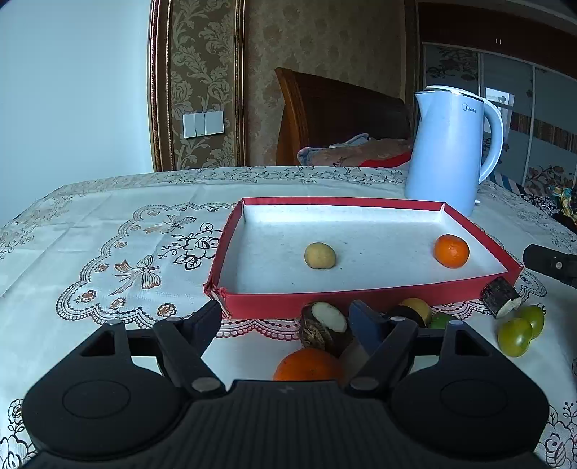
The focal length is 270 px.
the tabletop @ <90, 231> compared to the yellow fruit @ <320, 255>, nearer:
yellow fruit
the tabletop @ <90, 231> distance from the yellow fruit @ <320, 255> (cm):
35
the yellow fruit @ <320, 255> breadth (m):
0.03
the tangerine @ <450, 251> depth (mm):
262
